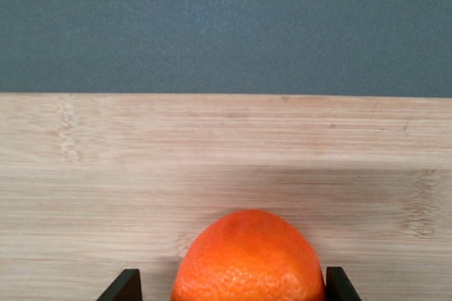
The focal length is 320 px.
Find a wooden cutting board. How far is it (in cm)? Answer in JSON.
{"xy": [107, 181], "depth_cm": 16.7}
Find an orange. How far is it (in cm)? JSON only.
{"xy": [247, 300], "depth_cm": 11.7}
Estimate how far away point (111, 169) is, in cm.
16.6
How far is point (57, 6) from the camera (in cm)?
16.0
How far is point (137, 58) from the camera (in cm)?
16.4
